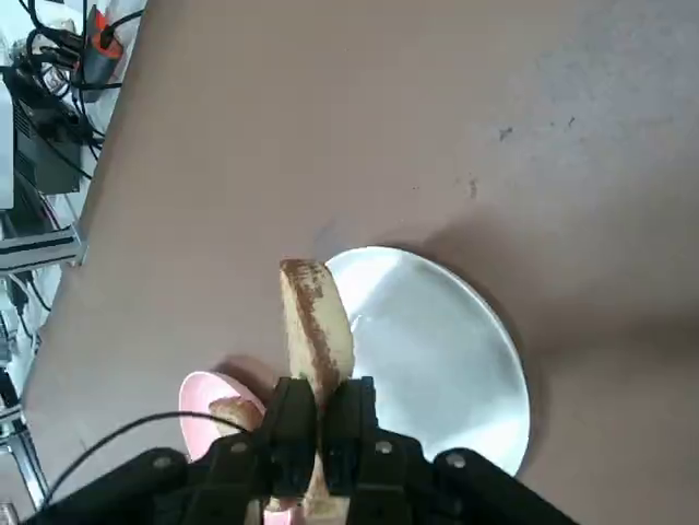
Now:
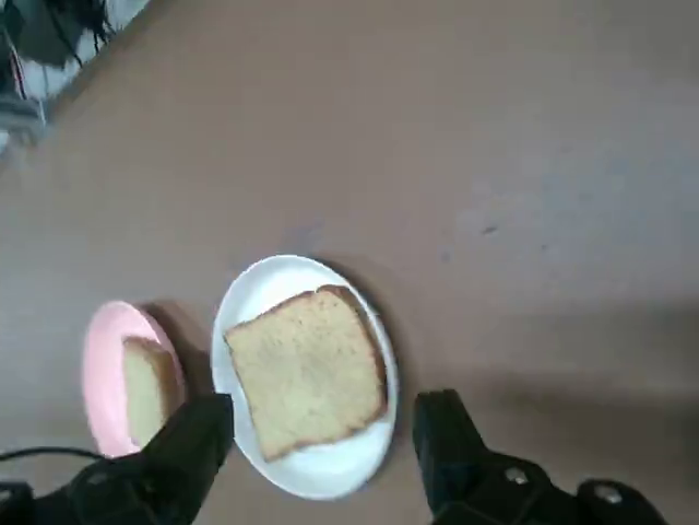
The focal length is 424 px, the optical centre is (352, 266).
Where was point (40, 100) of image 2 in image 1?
[71, 223]
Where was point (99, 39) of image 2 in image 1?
[95, 149]
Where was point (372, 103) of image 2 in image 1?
[338, 73]
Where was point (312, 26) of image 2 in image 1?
[256, 34]
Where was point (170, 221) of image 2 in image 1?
[209, 278]
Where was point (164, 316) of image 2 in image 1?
[241, 373]
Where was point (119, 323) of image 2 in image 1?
[202, 391]
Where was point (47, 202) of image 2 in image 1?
[109, 311]
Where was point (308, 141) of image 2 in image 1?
[295, 142]
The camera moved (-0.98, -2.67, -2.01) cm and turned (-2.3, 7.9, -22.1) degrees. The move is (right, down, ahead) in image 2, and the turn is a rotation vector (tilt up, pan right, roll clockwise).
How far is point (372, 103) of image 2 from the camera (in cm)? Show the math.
Same point in image 1: (338, 73)
Lens distortion: small
Corrected for the turn = (338, 73) rotated by (2.3, -7.9, 22.1) degrees = (359, 50)
Shift in y = 50 - 103 = -53 px
Pixels from centre = 50 - 266 = -216 px
Depth = (focal length * move down - pixels from centre * move ahead) / shift = (424 * (-2.67) - (-216) * (-2.01)) / (-53) = (-1132.08 - 434.16) / (-53) = -1566.24 / (-53) = 29.6 cm
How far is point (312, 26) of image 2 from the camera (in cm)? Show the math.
Same point in image 1: (256, 34)
Lens distortion: small
Corrected for the turn = (256, 34) rotated by (2.3, -7.9, 22.1) degrees = (295, -27)
Shift in y = -27 - 26 = -53 px
Pixels from centre = -27 - 266 = -293 px
Depth = (focal length * move down - pixels from centre * move ahead) / shift = (424 * (-2.67) - (-293) * (-2.01)) / (-53) = (-1132.08 - 588.93) / (-53) = -1721.01 / (-53) = 32.5 cm
